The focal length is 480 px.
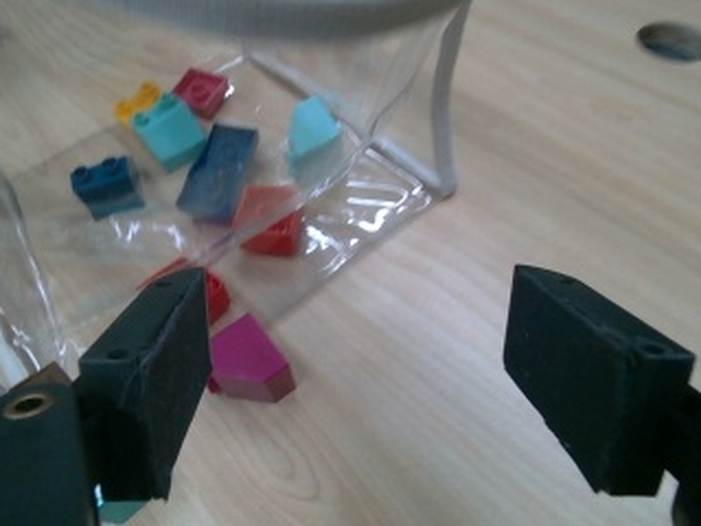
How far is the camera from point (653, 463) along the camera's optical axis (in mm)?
72

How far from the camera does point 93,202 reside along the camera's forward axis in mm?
262

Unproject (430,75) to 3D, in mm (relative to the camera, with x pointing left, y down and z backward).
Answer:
(-57, -136, -350)

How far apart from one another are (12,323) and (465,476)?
0.239 meters

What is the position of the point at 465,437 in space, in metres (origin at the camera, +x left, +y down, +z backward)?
(-0.050, 0.077, -0.212)

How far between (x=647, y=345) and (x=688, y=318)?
213 mm

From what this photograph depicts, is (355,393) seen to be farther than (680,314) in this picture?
No

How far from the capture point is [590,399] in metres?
0.077

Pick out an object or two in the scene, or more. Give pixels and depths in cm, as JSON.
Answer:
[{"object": "light teal brick", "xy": [314, 126], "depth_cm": 26.8}, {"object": "dark blue brick", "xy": [106, 185], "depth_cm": 25.7}, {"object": "yellow brick", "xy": [136, 101], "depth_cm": 30.4}, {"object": "pink slanted brick", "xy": [250, 358], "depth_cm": 19.9}]

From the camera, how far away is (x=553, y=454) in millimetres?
209

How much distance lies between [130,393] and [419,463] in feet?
0.557

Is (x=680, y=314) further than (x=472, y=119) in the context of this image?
No

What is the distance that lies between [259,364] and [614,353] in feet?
0.492

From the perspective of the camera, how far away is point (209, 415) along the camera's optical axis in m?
0.216

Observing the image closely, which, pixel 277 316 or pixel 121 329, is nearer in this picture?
pixel 121 329

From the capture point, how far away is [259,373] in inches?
7.68

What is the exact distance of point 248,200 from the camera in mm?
261

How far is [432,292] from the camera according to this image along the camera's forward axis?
0.251 meters
